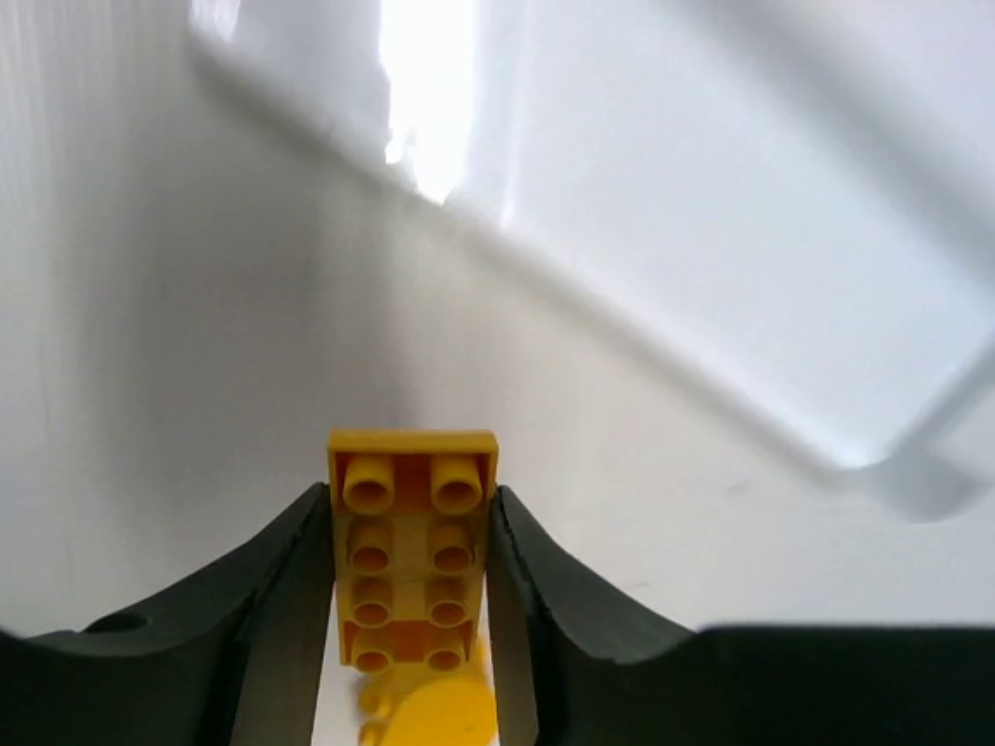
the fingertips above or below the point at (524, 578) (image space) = above
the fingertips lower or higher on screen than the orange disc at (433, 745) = higher
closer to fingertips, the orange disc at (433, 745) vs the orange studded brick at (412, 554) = the orange studded brick
